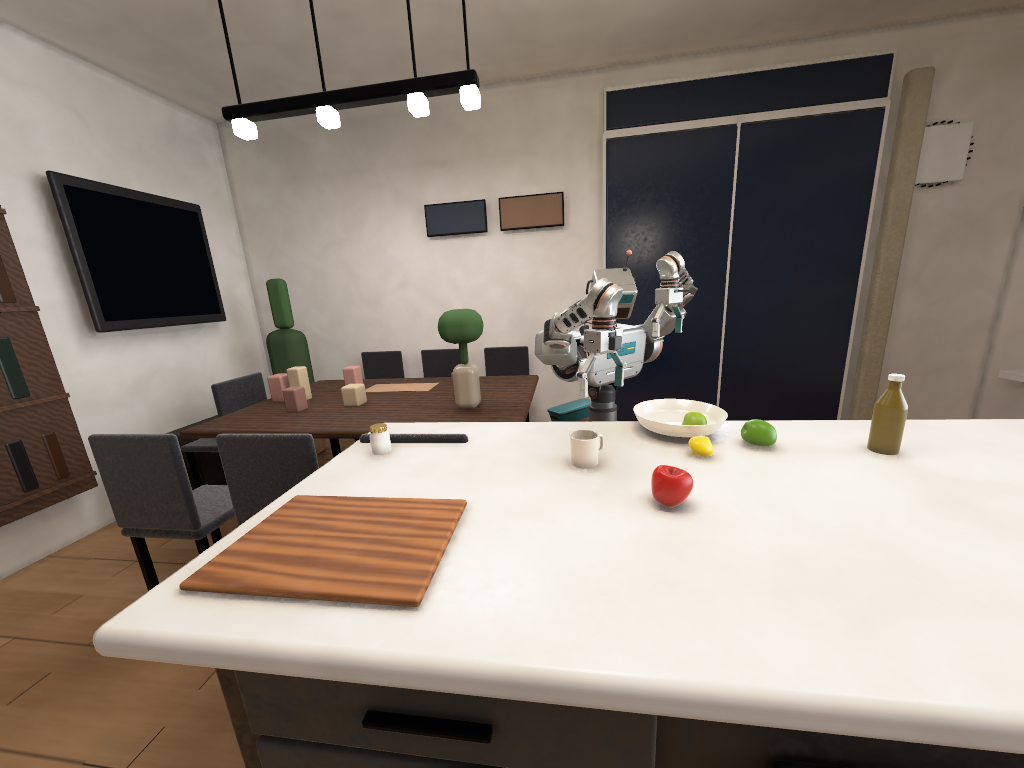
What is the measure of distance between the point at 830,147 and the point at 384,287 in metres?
3.95

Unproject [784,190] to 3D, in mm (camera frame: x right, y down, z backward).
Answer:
(2202, -1564, -3033)

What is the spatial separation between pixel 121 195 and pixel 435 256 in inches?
88.75

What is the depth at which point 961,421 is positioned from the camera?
1341 millimetres

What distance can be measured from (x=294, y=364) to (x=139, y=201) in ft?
5.08

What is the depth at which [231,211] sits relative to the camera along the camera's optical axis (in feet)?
12.31

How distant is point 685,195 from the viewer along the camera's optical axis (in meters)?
3.14

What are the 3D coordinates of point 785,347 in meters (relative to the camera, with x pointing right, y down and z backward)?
(2.415, -0.322, -3.314)

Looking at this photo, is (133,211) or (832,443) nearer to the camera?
(832,443)

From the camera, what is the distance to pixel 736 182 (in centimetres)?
306.6

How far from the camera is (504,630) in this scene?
24.22 inches

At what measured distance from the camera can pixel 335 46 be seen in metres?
2.63

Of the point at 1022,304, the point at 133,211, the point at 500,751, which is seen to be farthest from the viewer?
the point at 1022,304

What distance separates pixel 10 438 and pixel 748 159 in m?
5.27

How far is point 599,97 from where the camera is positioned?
10.226ft

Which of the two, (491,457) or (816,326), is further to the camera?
(816,326)

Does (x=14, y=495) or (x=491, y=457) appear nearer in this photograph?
(x=491, y=457)

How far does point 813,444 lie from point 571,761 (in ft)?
3.76

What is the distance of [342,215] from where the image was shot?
365.1cm

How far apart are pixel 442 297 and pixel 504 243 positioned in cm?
79.4

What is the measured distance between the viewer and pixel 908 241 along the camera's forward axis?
305.7 cm

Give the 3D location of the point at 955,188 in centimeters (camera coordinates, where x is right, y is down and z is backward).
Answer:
(346.3, -152.7, -293.0)

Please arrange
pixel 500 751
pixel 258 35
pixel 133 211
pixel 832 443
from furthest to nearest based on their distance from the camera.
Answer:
pixel 133 211, pixel 258 35, pixel 832 443, pixel 500 751
